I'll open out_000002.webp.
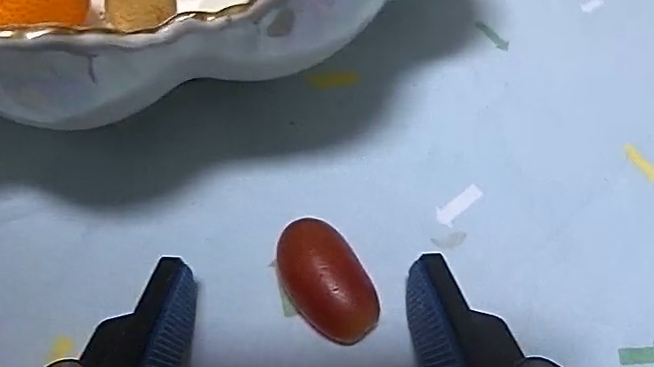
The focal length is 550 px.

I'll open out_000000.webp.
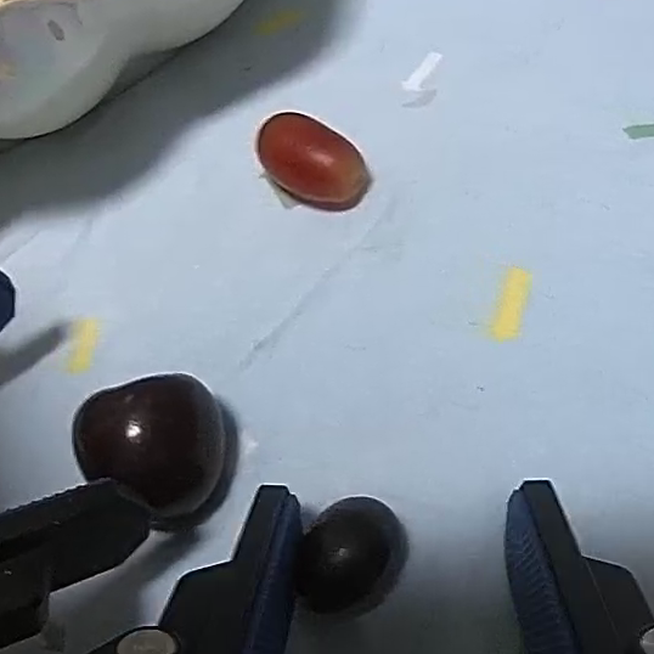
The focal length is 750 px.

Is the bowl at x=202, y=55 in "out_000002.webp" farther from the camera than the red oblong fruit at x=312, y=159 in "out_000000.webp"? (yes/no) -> No
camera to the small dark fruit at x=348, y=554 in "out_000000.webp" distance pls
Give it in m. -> 0.115 meters
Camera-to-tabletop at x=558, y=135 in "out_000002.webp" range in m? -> 0.150 meters
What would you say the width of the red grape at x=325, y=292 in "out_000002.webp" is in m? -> 0.019 meters
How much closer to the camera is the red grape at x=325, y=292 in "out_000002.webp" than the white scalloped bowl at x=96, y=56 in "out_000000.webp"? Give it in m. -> 0.047 meters
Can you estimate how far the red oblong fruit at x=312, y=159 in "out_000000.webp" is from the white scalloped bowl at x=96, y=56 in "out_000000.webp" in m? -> 0.058 meters
